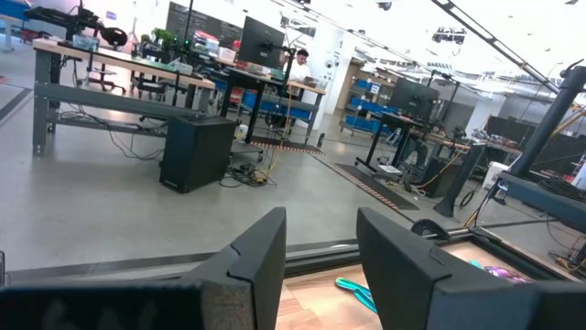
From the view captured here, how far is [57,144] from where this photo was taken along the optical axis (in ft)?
8.343

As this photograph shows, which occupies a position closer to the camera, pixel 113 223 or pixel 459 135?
pixel 113 223

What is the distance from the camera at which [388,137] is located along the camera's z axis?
5.093 m

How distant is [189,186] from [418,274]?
8.030 ft

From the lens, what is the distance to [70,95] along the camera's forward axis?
1982 mm

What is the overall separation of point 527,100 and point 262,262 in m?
5.953

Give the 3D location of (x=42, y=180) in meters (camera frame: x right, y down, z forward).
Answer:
(-1.720, 0.083, 1.993)

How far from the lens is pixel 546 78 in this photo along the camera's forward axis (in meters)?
4.483

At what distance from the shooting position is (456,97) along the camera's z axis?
16.559 feet

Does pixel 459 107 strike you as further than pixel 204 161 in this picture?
Yes

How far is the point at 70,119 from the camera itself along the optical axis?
2327mm

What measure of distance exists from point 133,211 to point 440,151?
3815mm

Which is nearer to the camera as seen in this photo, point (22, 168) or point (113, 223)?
point (113, 223)

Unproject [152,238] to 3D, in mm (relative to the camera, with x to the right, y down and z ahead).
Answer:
(-849, 421, 1751)

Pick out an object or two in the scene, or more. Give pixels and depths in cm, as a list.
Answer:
- teal handle (356, 293): 40.5 cm

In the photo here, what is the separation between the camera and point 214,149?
2470mm

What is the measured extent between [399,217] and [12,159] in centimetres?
334.2

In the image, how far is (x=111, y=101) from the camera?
2102mm
